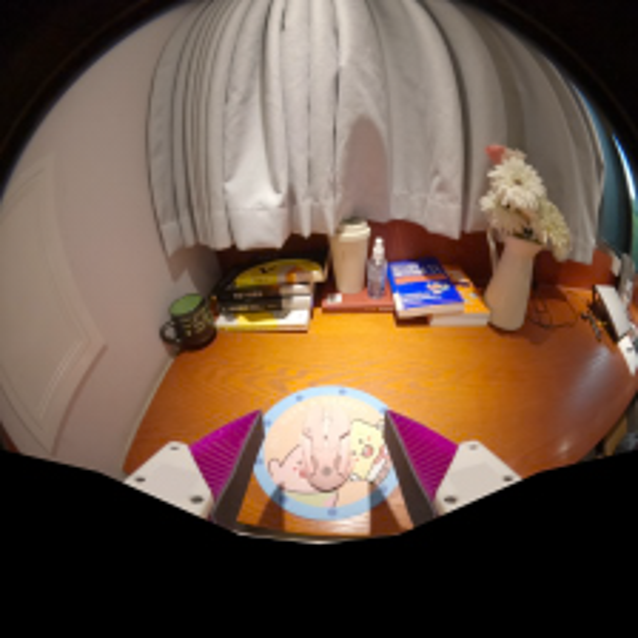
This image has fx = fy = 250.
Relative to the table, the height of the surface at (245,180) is 30.8 centimetres.
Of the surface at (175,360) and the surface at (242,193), the surface at (175,360) is lower.
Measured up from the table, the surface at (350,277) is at 6.6 centimetres.
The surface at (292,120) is 40.3 centimetres above the table.
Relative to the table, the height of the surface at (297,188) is 27.8 centimetres.
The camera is 33.4 centimetres above the table.
